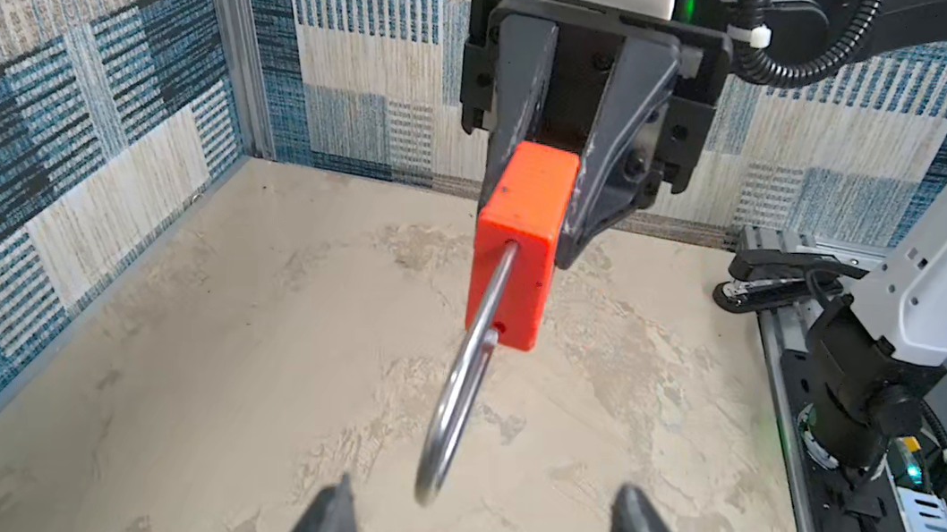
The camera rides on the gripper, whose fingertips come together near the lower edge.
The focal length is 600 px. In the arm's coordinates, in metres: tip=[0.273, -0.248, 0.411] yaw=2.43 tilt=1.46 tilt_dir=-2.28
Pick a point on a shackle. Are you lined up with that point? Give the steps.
Shackle: at (459, 403)
Going straight down, the gripper lands: below the picture
Gap right in the picture ≈ -0.004 m
Gap up in the picture ≈ 0.034 m
Picture right, in the arm's axes = (cos(yaw), sin(yaw)) = (cos(2.43), sin(2.43)) = (-0.757, 0.653)
Picture up, in the arm's axes = (-sin(yaw), cos(yaw)) = (-0.653, -0.757)
Move = gap right × picture right + gap up × picture up = -0.004 × (-0.757, 0.653) + 0.034 × (-0.653, -0.757) = (-0.019, -0.028) m
Target = tip + move = (0.273, -0.248) + (-0.019, -0.028) = (0.254, -0.276) m
Distance to move = √((-0.019)² + (-0.028)²) = 0.034 m
Lined up (within 0.02 m)? 0.034 ≥ 0.02, so no
